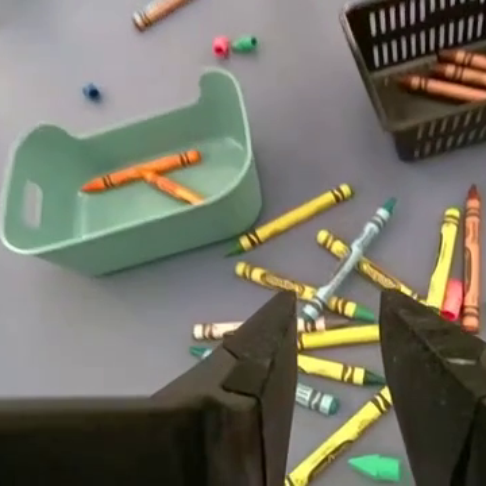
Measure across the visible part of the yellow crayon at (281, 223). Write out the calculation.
Actual size ≈ 8.6 cm
Opposite edges: (229, 251), (350, 188)
Size in the image = √((350 − 229)² + (251 − 188)²) = 136 px
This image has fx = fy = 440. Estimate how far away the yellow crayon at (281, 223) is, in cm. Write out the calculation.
Depth = focal length × actual size ÷ size in the image = 440 × 8.6 ÷ 136 = 27.8 cm
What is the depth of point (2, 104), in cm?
40.7
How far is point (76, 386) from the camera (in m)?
0.264
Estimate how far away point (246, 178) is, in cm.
24.0
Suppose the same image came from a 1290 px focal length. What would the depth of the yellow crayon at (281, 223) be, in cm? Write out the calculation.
Depth = focal length × actual size ÷ size in the image = 1290 × 8.6 ÷ 136 = 81.6 cm
